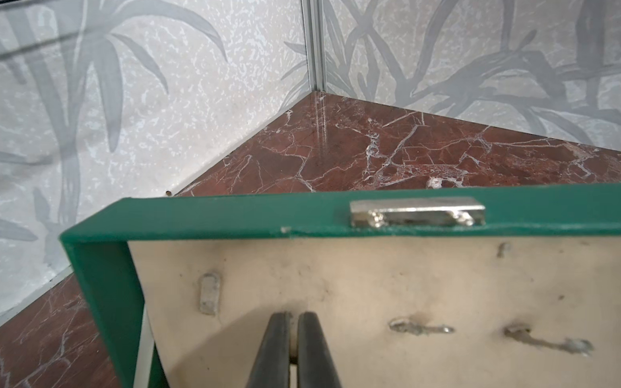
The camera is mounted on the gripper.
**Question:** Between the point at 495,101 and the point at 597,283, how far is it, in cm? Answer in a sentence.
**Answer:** The distance of the point at 597,283 from the point at 495,101 is about 51.1cm.

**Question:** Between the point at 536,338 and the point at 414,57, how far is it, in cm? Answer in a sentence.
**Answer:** The distance of the point at 414,57 from the point at 536,338 is about 54.1cm.

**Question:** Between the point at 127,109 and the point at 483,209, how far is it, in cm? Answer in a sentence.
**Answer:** The distance of the point at 483,209 from the point at 127,109 is about 43.9cm.

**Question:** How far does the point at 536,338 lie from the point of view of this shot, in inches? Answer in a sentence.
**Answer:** From the lens, the point at 536,338 is about 4.1in away.

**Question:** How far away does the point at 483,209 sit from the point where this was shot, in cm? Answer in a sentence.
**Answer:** In camera coordinates, the point at 483,209 has a depth of 7.0cm.

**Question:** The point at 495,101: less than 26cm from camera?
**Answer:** no

